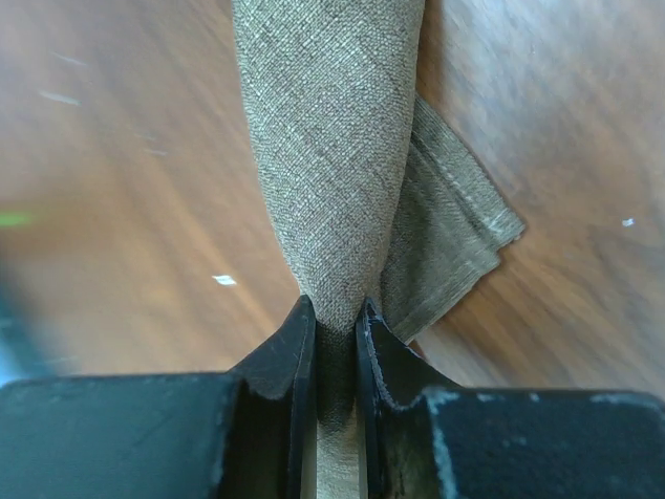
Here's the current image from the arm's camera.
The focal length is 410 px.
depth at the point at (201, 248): 21.7 cm
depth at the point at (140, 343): 28.0 cm
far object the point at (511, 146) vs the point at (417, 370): the point at (511, 146)
